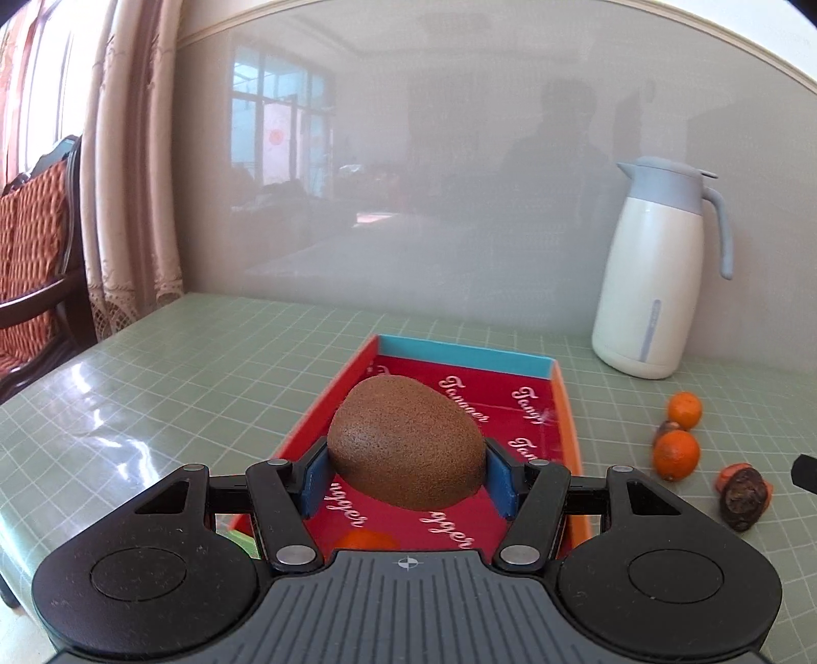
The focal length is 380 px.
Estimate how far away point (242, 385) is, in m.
0.367
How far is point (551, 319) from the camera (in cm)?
54.3
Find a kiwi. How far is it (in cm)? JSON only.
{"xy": [401, 443], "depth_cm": 11.7}
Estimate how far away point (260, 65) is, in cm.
48.3
